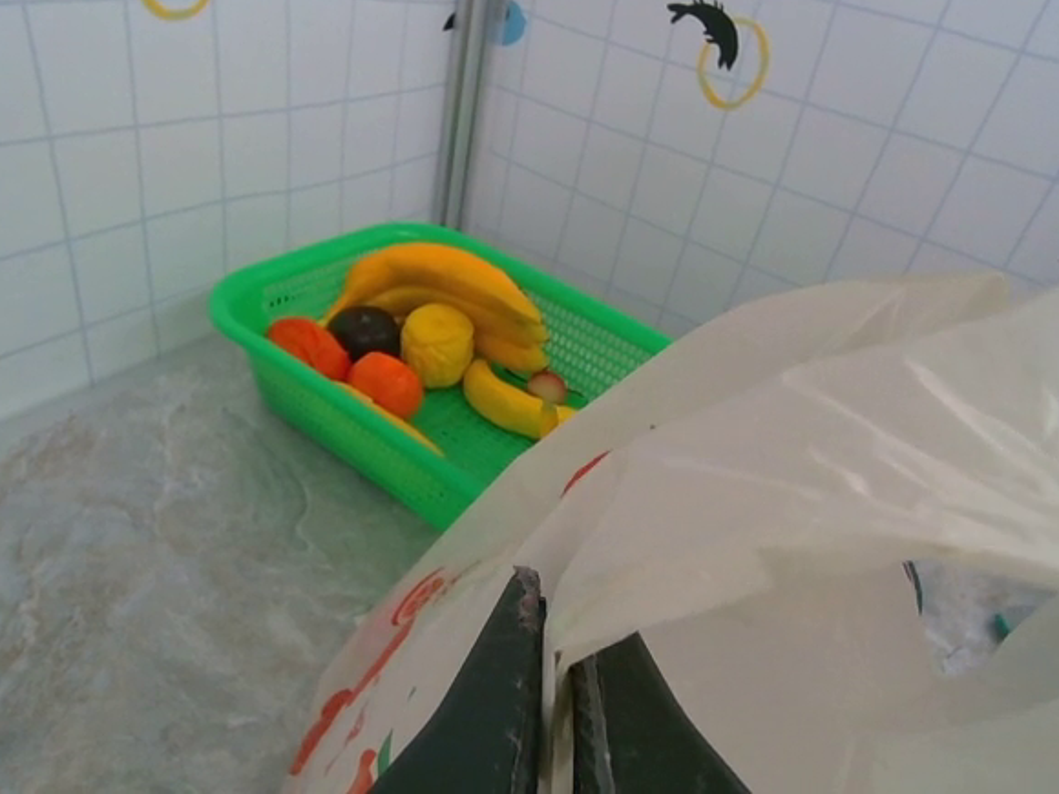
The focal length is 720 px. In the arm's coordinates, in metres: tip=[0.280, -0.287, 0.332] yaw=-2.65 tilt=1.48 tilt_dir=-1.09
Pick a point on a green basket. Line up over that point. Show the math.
Green basket: at (329, 420)
Spot straight below the gripper: below the picture
Gap right in the picture ≈ -0.114 m
Gap up in the picture ≈ 0.345 m
Picture right, in the arm's axes = (cos(yaw), sin(yaw)) = (cos(-2.65), sin(-2.65)) = (-0.882, -0.472)
Picture up, in the arm's axes = (-sin(yaw), cos(yaw)) = (0.472, -0.882)
Move = gap right · picture right + gap up · picture up = -0.114 · (-0.882, -0.472) + 0.345 · (0.472, -0.882) = (0.263, -0.250) m
Goal = tip + move = (0.280, -0.287) + (0.263, -0.250) = (0.543, -0.537) m
Length of the move = √(0.263² + (-0.250)²) = 0.363 m
Lined up before the move (within 0.02 m)? 0.363 ≥ 0.02, so no
